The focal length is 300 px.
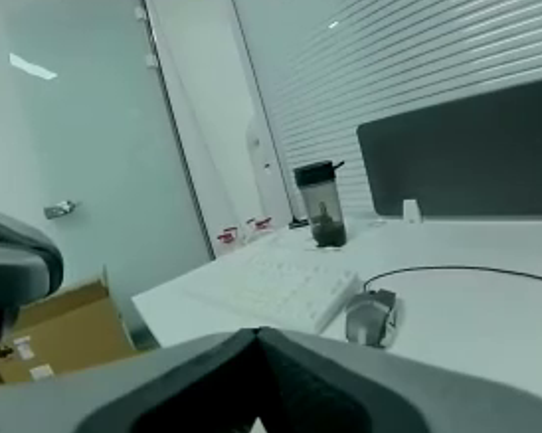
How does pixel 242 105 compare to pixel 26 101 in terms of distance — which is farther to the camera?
pixel 242 105

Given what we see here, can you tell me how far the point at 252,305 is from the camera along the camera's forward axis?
1.633ft

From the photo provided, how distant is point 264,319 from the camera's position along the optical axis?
1.479ft

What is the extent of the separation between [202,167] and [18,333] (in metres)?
1.57

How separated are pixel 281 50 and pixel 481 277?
807 millimetres

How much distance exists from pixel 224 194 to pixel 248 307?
6.042 feet

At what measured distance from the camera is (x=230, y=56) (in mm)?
2257

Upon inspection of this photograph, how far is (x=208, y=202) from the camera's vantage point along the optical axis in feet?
7.13

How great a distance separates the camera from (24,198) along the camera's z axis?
4.603ft

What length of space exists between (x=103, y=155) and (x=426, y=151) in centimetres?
165.4

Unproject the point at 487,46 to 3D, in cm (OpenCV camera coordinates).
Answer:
(41.8, -31.0, 44.4)

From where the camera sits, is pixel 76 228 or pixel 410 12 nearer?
pixel 410 12

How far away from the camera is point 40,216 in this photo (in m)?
1.45

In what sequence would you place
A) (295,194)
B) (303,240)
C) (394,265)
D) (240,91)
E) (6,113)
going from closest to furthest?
(394,265) → (303,240) → (295,194) → (6,113) → (240,91)

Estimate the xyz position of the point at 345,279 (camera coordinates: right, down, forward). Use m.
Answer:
(0.117, 0.101, 0.465)

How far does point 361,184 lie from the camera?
804 millimetres

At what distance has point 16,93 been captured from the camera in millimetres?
1297

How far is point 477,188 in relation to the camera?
1.765 ft

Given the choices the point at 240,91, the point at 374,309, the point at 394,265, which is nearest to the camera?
the point at 374,309

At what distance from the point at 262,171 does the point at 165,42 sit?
1.20 metres

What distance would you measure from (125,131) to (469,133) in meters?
1.71

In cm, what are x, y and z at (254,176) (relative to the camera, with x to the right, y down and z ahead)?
(-13.7, -32.4, 241.7)
